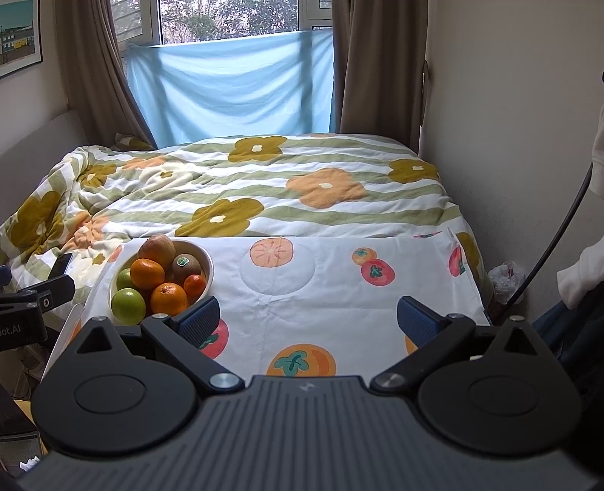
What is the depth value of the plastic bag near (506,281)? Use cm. 75.3
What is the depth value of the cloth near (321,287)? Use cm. 45.0
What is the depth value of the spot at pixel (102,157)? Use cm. 124.1
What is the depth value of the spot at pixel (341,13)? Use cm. 112.2
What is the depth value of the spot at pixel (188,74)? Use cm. 140.0
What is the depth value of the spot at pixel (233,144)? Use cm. 134.1
